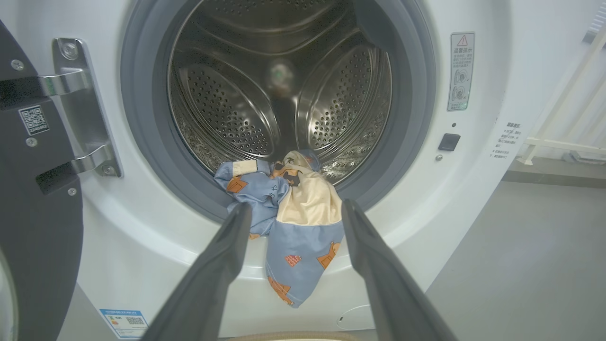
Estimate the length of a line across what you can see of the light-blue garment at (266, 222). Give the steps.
True size ≈ 20.8 cm
Edges: (216, 182), (324, 270)
Size in the image = √((324 − 216)² + (270 − 182)²) = 139 px
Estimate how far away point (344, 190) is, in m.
0.365
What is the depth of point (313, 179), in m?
0.353
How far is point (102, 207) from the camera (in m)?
0.264
